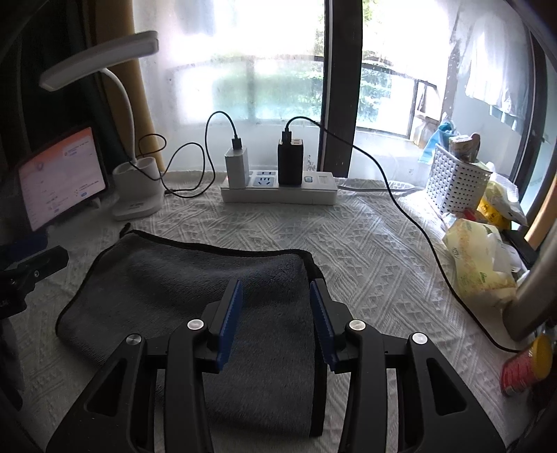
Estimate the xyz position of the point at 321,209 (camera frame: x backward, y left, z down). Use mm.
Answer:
(-328, -70, -27)

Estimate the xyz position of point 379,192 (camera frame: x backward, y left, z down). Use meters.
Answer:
(-0.372, -0.197, -0.067)

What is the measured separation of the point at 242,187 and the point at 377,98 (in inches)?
14.92

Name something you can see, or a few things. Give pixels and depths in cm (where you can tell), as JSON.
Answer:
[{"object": "red can", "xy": [526, 366]}, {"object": "white basket", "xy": [456, 181], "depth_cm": 25.5}]

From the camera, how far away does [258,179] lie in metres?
0.352

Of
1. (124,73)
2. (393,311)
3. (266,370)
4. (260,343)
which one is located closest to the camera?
(266,370)

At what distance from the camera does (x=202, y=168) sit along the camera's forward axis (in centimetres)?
46.8

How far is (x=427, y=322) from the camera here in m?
0.171

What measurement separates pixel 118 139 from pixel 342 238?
497mm

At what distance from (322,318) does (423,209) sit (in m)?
0.358

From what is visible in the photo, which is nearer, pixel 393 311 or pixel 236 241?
pixel 393 311

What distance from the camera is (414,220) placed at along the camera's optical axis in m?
0.306

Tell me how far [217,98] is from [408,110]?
0.469 meters

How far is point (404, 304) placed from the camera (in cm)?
19.3

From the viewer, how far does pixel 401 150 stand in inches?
18.48

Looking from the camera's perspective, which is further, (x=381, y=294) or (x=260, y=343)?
(x=381, y=294)

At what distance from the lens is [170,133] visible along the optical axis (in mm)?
465

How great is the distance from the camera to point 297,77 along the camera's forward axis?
1.304 feet
